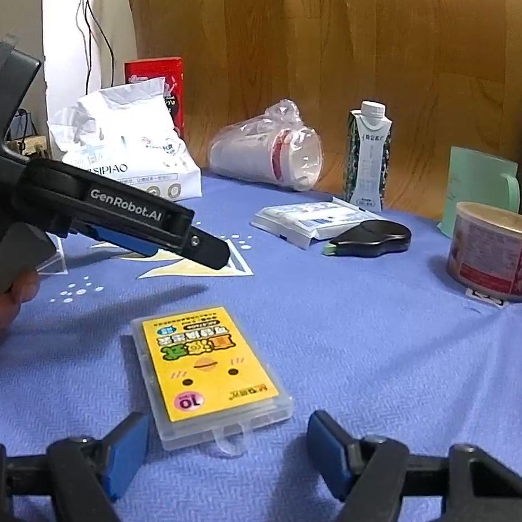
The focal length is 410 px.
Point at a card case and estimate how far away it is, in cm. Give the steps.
Pixel: (213, 377)
Edges: (148, 396), (266, 367)
Size in pixels = √((266 − 148)² + (396 − 367)²) = 122 px
Actual size ≈ 5.2 cm
Distance from the camera = focal length × actual size ÷ size in pixels = 410 × 5.2 ÷ 122 = 17.5 cm
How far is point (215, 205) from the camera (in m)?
0.44
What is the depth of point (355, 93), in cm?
49.7
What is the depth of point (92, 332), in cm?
22.4
